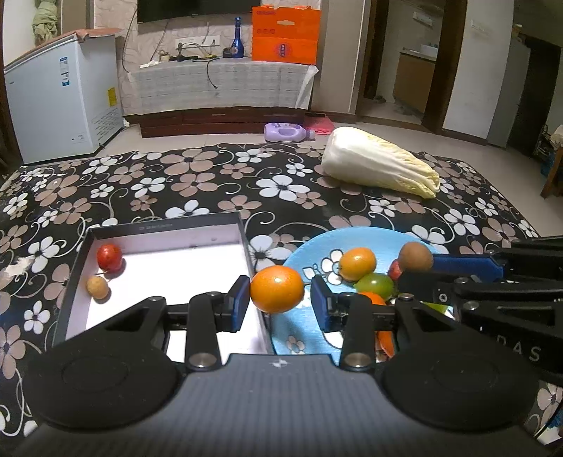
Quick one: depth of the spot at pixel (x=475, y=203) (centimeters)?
approx. 41.0 cm
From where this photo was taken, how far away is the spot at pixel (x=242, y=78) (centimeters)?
approx. 146.9 cm
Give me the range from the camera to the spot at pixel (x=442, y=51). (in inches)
approx. 72.9 in
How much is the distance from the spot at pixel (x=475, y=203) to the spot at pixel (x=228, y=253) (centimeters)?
approx. 45.9 cm
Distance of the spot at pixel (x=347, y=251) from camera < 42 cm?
yes
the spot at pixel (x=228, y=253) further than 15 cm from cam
yes
